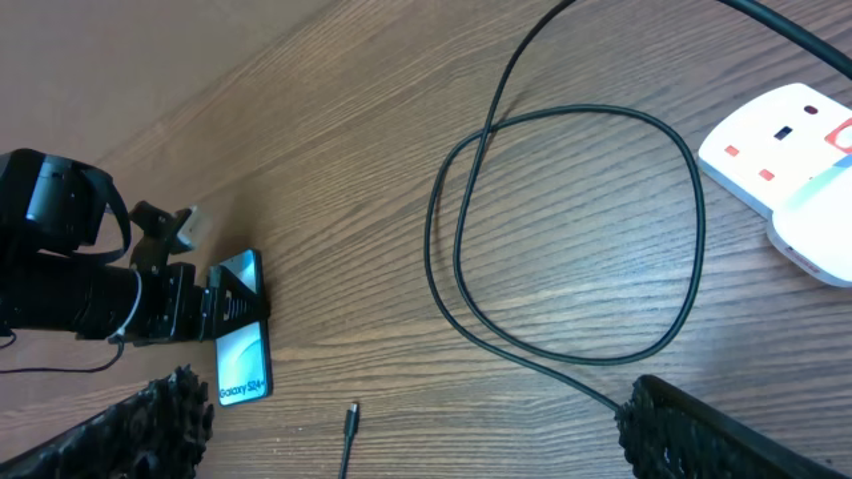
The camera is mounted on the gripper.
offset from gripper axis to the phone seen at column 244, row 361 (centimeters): 19 left, 23 down
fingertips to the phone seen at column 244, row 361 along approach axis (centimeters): 28
